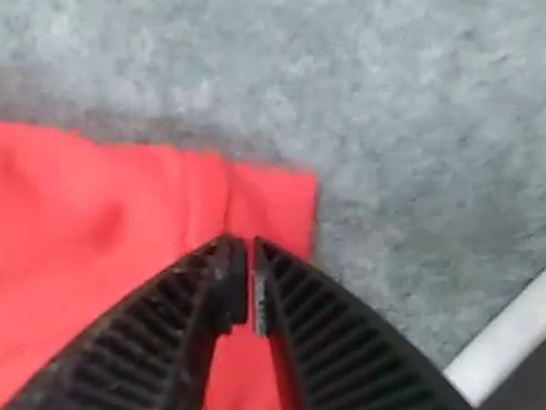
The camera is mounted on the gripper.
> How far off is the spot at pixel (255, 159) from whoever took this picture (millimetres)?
134
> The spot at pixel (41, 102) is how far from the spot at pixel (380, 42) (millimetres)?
70
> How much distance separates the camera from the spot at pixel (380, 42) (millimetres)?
122
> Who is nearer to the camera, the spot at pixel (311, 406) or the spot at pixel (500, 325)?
spot at pixel (311, 406)
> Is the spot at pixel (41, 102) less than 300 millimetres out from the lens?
yes
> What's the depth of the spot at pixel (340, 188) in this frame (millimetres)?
137
